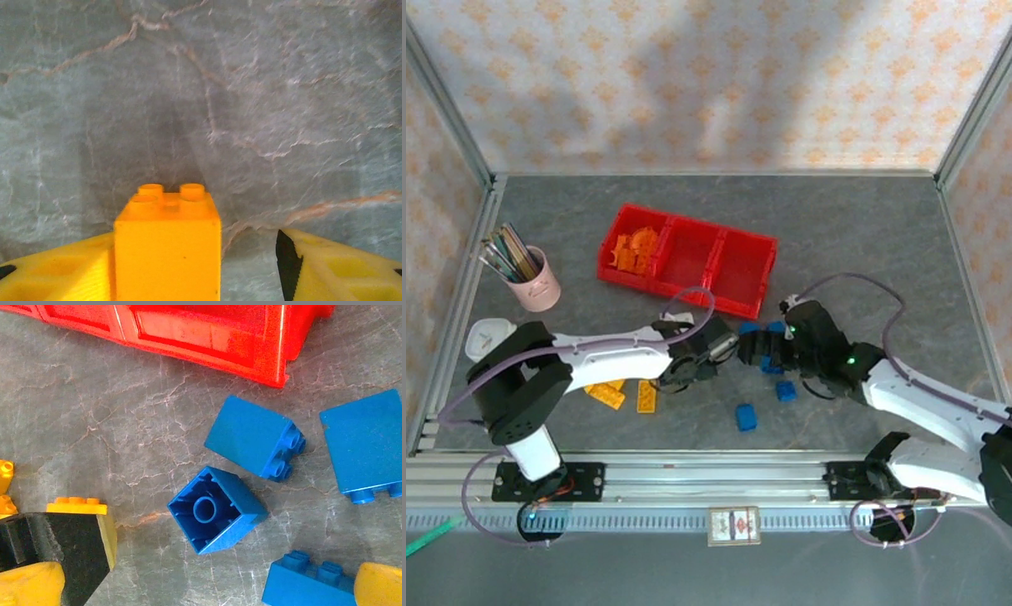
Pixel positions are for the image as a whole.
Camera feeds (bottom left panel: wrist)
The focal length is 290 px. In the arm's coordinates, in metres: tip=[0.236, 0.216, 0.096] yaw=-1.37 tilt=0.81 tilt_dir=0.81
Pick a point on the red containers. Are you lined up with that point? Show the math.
Red containers: at (213, 338)
Where the gripper would land if lowered vertically: (284, 553)
Gap right in the image ≈ -0.022 m
Gap up in the image ≈ 0.117 m
Image right, in the arm's axes = (cos(yaw), sin(yaw)) = (cos(-1.37), sin(-1.37)) = (0.199, -0.980)
Image up, in the arm's axes = (-sin(yaw), cos(yaw)) = (0.980, 0.199)
Move = gap right × image right + gap up × image up = -0.022 × (0.199, -0.980) + 0.117 × (0.980, 0.199) = (0.110, 0.045) m
Target = tip + move = (0.236, 0.216) + (0.110, 0.045) = (0.346, 0.261) m
Length of the move = √(0.110² + 0.045²) = 0.119 m
Lined up (within 0.02 m)? 0.119 ≥ 0.02, so no
